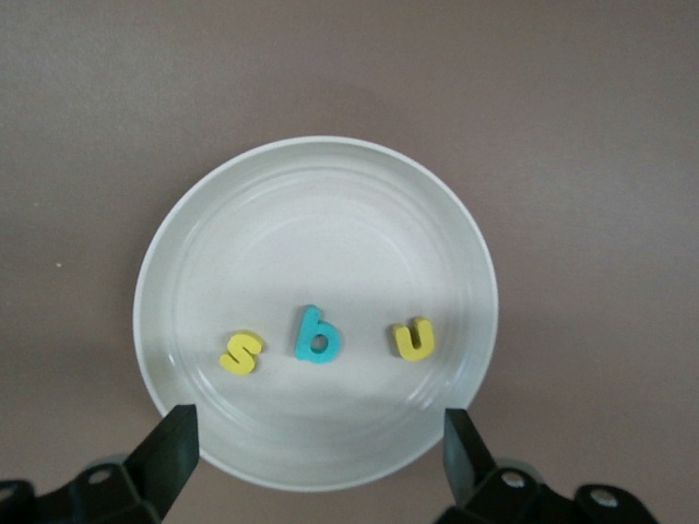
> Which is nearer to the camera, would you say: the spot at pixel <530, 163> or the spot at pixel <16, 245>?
The spot at pixel <16, 245>.
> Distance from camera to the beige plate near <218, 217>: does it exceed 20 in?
No.
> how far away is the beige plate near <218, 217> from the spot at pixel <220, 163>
1.3 in.
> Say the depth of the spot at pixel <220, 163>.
9.2 in.
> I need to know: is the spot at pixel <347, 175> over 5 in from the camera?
Yes.
